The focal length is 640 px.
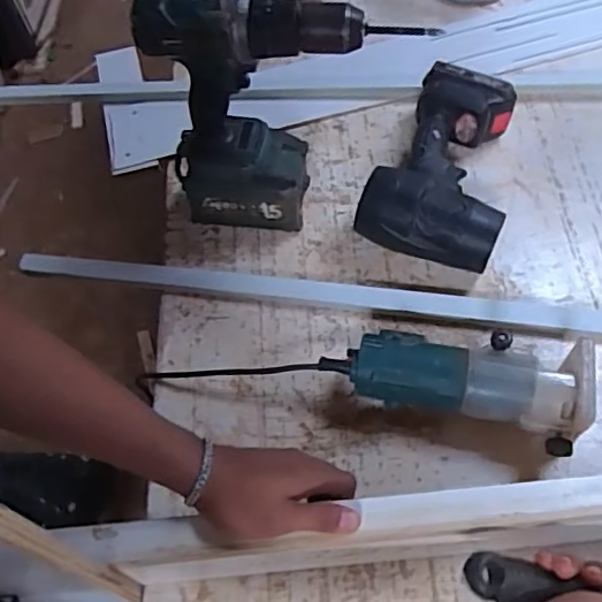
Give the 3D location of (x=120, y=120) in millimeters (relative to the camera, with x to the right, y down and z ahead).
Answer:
(-261, -261, 923)

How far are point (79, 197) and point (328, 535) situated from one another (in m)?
1.85

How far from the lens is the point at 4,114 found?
7.585 feet

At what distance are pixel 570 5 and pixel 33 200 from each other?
172.7cm

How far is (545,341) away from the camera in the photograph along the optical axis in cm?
69.3

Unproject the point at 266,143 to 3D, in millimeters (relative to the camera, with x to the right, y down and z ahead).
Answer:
(-38, -172, 694)

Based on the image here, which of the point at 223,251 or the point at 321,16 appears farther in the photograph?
the point at 223,251

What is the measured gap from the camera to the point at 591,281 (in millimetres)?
721

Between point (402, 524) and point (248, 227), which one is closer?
point (402, 524)

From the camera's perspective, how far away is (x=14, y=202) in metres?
2.11

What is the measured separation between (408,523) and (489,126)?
1.683 feet

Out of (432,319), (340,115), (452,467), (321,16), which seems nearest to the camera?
(321,16)

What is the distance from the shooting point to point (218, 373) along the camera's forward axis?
26.09 inches

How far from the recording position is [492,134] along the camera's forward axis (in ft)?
2.65

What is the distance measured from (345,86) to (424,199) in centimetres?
28.3

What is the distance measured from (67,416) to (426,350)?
33.0 centimetres

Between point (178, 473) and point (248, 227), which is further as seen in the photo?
point (248, 227)

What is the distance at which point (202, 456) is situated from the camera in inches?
19.42

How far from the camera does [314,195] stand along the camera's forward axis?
809mm

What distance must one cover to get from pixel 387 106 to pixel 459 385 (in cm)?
44.3

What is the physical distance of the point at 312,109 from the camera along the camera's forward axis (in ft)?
2.92

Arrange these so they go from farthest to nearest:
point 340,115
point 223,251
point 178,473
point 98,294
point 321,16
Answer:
point 98,294, point 340,115, point 223,251, point 321,16, point 178,473

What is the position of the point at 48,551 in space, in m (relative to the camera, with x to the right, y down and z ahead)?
(-0.154, 0.153, 0.391)
